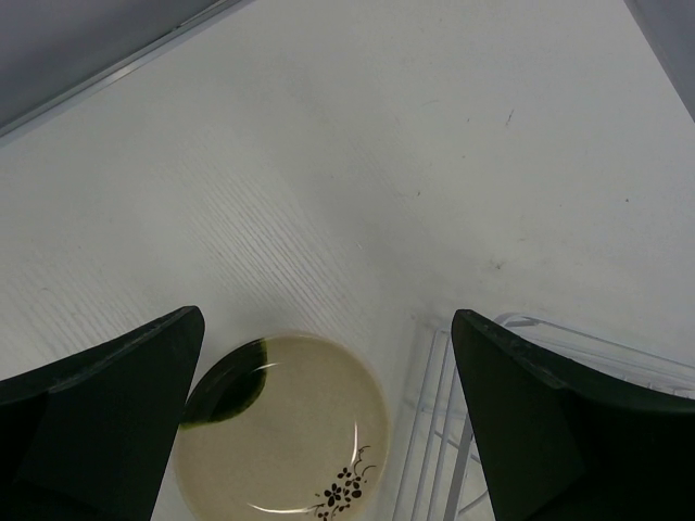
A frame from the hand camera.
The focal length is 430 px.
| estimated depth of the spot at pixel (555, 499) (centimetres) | 8.0 |
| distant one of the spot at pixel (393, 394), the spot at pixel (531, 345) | spot at pixel (393, 394) |
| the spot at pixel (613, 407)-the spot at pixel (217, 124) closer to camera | spot at pixel (613, 407) |
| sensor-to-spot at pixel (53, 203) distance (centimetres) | 27.7 |
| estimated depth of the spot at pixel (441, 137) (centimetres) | 35.6 |
